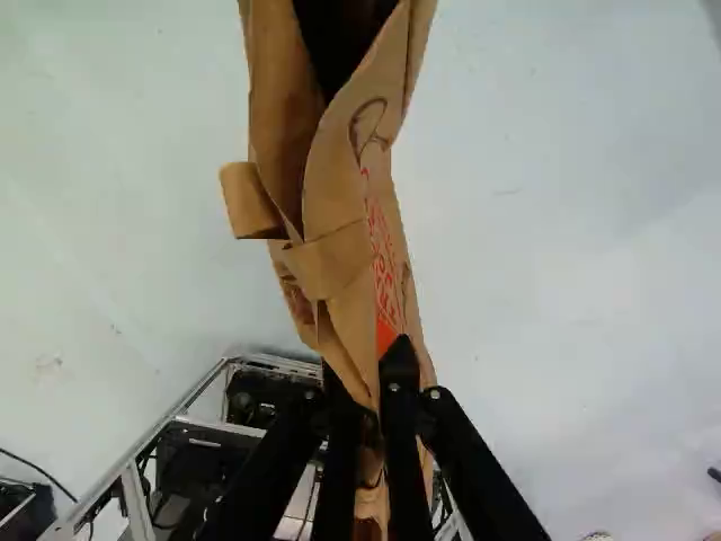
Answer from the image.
Is the spot at (217, 475) nearer to the point the photo was taken from than the spot at (644, 500)? Reply YES or NO.

YES

So how far away from us is the spot at (644, 506) in this picture? Reply in plain English.

Around 95.9 cm.

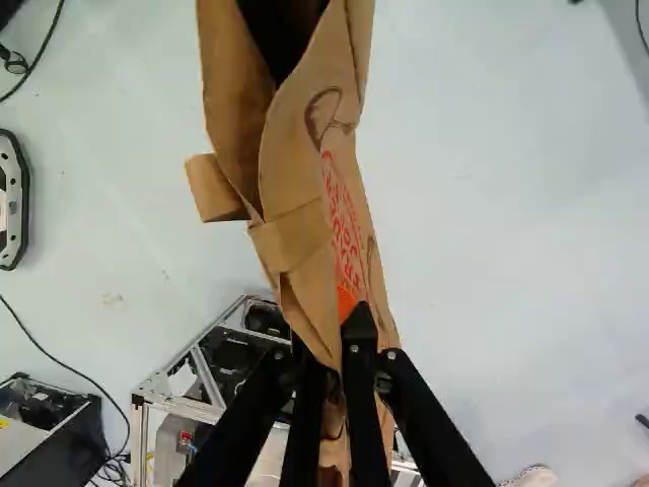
So how far away from us is the spot at (124, 80) in this picture? Reply in plain English.

Around 80.7 cm.

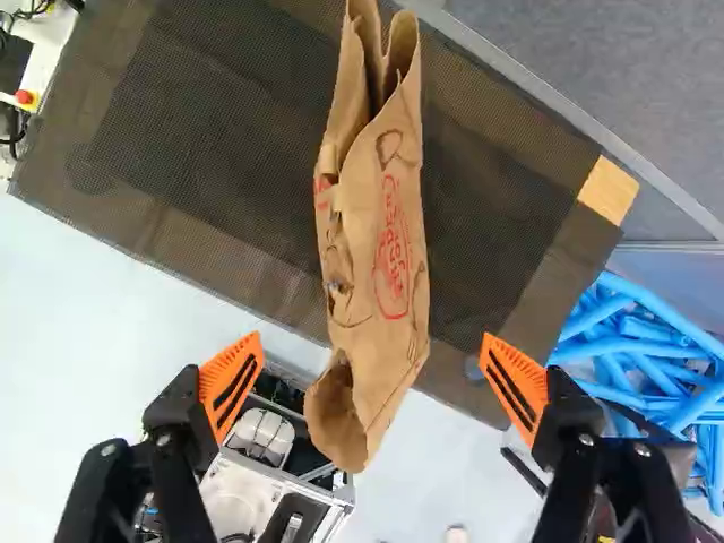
So how far away from us is the spot at (109, 24) in this picture? Reply in plain English.

Around 43.5 cm.

